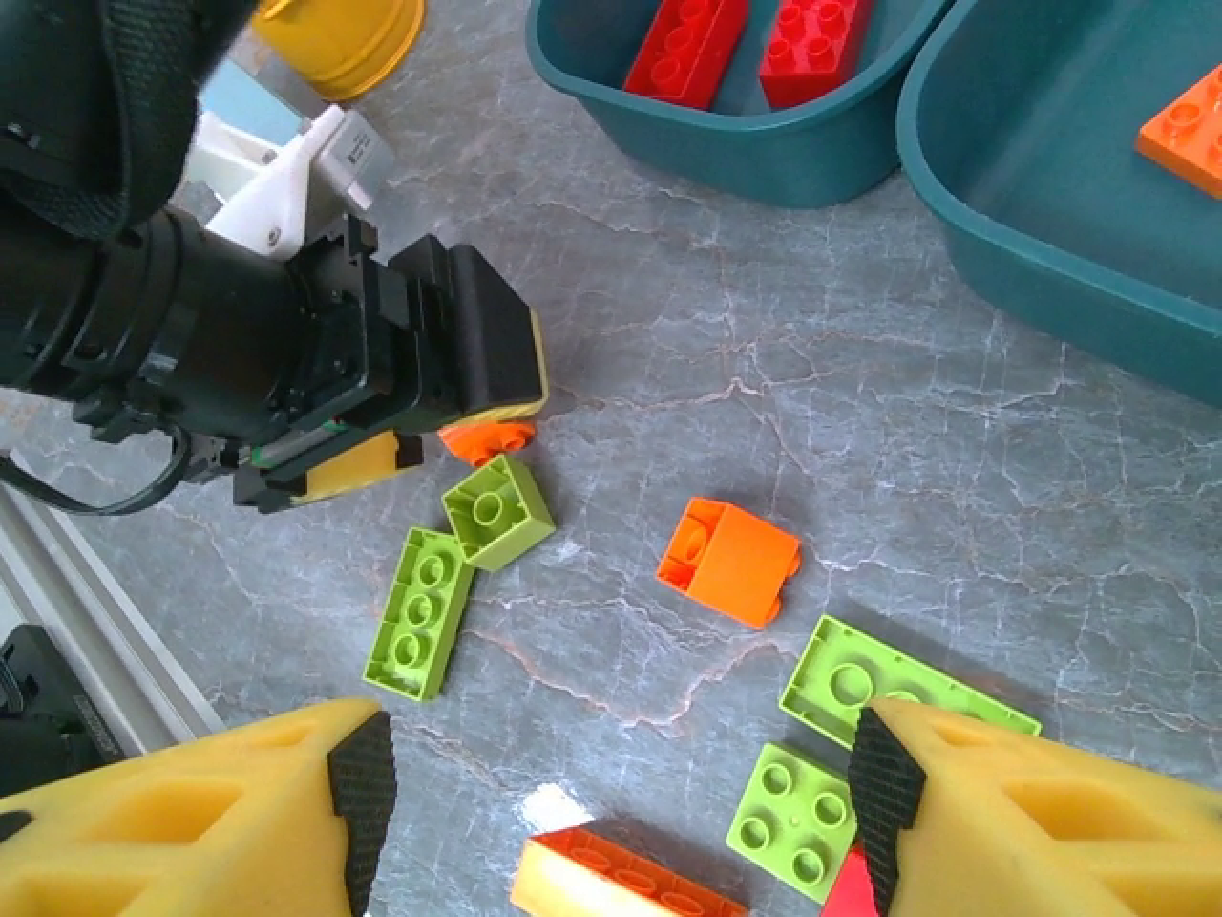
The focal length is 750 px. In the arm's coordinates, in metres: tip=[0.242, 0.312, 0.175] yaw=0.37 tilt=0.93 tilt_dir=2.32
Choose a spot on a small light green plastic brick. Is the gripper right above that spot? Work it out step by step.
Small light green plastic brick: at (795, 822)
Spot straight below the gripper: (853, 743)
Error right in the image ≈ -0.015 m
Error up in the image ≈ -0.021 m
Image right, in the arm's axes = (cos(yaw), sin(yaw)) = (cos(0.37), sin(0.37)) = (0.932, 0.362)
Image up, in the arm's axes = (-sin(yaw), cos(yaw)) = (-0.362, 0.932)
Move = error right × image right + error up × image up = -0.015 × (0.932, 0.362) + (-0.021) × (-0.362, 0.932) = (-0.006, -0.025) m
Target = tip + move = (0.242, 0.312) + (-0.006, -0.025) = (0.236, 0.287) m
Length of the move = √((-0.006)² + (-0.025)²) = 0.026 m
Lined up (within 0.02 m)? 0.026 ≥ 0.02, so no
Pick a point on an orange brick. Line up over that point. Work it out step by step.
Orange brick: at (1180, 138)
Spot straight below the gripper: (853, 743)
Error right in the image ≈ 0.121 m
Error up in the image ≈ 0.171 m
Image right, in the arm's axes = (cos(yaw), sin(yaw)) = (cos(0.37), sin(0.37)) = (0.932, 0.362)
Image up, in the arm's axes = (-sin(yaw), cos(yaw)) = (-0.362, 0.932)
Move = error right × image right + error up × image up = 0.121 × (0.932, 0.362) + 0.171 × (-0.362, 0.932) = (0.051, 0.203) m
Target = tip + move = (0.242, 0.312) + (0.051, 0.203) = (0.293, 0.515) m
Length of the move = √(0.051² + 0.203²) = 0.209 m
Lined up before the move (within 0.02 m)? 0.209 ≥ 0.02, so no
